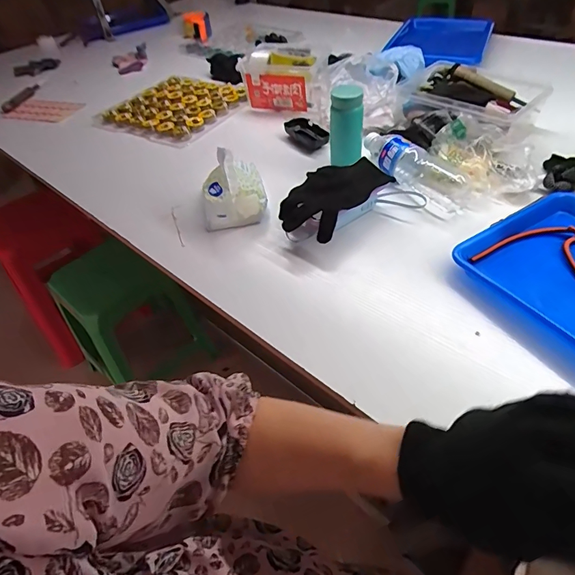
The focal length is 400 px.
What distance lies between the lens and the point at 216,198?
0.63 metres

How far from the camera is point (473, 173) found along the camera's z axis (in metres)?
0.64

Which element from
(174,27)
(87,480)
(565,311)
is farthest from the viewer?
(174,27)

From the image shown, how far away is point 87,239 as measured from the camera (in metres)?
1.26

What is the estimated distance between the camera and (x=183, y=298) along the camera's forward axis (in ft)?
3.68

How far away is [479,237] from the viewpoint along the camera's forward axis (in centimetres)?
56.3

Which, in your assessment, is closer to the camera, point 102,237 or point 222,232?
point 222,232

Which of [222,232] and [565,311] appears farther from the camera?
[222,232]

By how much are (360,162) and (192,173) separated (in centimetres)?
50.5

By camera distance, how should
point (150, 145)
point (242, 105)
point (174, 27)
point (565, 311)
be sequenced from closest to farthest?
point (565, 311) → point (150, 145) → point (242, 105) → point (174, 27)

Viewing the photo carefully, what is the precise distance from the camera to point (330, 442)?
0.971 feet

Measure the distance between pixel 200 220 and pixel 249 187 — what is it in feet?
0.32

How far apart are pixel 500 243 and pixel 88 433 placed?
559 mm

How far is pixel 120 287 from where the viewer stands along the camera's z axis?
109.5 centimetres

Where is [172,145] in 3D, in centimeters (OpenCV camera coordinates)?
(-26.1, -32.2, 91.8)

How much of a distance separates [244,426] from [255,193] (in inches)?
16.67

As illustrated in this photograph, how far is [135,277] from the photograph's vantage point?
107.9 cm

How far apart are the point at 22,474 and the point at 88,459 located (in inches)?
1.21

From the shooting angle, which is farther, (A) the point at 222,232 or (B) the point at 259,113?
(B) the point at 259,113

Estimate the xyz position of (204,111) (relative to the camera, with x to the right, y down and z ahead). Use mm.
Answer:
(-199, -421, 968)

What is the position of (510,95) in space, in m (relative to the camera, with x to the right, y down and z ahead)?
(0.441, -0.379, 0.799)

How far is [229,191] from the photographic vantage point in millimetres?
642

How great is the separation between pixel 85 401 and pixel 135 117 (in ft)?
2.98
